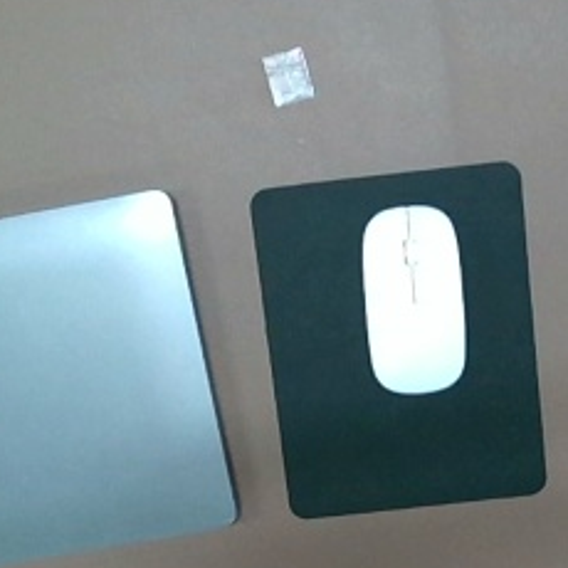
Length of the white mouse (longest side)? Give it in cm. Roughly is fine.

11 centimeters.

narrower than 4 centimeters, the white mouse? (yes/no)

No.

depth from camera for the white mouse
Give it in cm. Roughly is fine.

58 centimeters.

